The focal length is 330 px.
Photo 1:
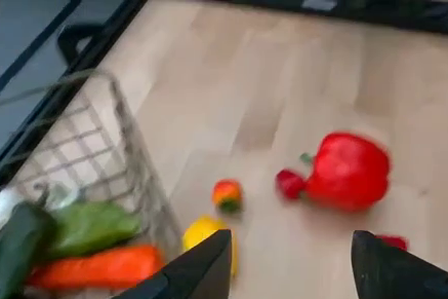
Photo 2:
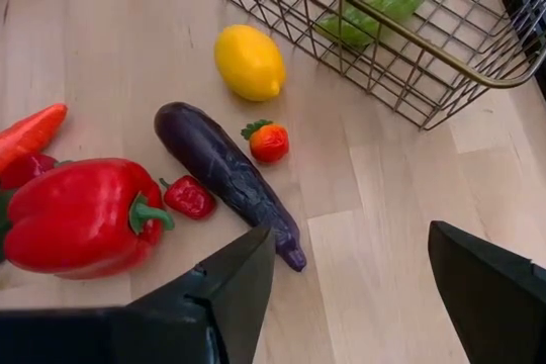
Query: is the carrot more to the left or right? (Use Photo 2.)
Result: Left
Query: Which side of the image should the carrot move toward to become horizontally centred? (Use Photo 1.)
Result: Right
